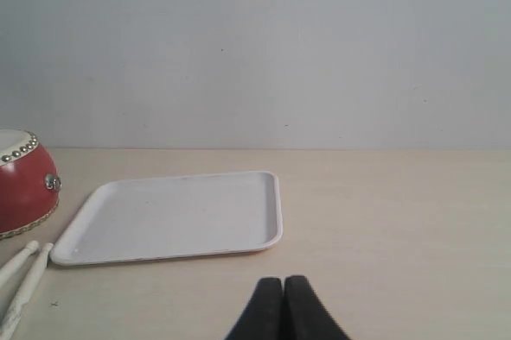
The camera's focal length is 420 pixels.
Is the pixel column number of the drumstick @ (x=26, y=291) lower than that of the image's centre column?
Yes
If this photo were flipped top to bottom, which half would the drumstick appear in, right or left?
Left
